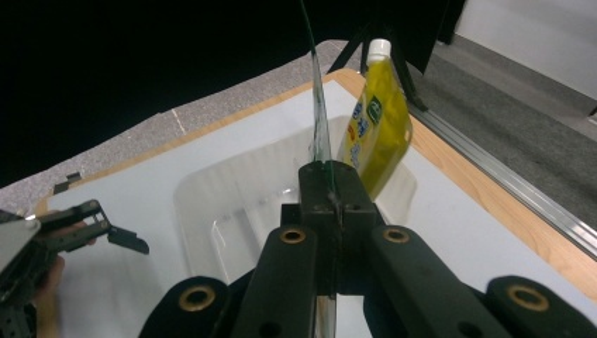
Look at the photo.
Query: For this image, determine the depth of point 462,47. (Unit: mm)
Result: ~1688 mm
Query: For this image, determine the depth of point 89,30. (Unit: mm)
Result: ~975 mm
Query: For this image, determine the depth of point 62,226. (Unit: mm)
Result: ~272 mm
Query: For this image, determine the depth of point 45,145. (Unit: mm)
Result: ~1176 mm
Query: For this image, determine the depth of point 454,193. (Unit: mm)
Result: ~404 mm
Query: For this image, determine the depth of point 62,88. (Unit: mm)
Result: ~1050 mm
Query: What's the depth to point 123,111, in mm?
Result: ~1239 mm
